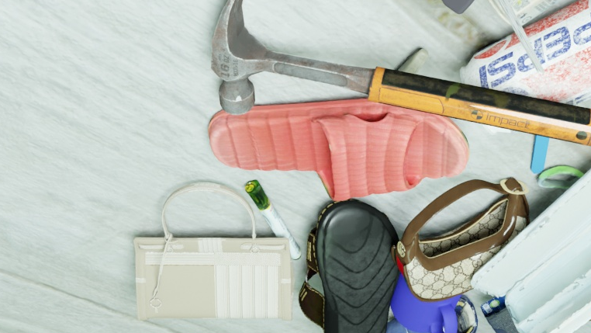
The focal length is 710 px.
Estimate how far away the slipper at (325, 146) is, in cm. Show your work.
Edge pixels: (217, 157), (467, 141)
Physical size parallel to the image plane ≈ 23.3 cm
Apparent size = sqrt((467 - 217)^2 + (157 - 141)^2) = 251 px
Depth = focal length * physical size / apparent size = 710 * 23.3 / 251 = 65.9 cm
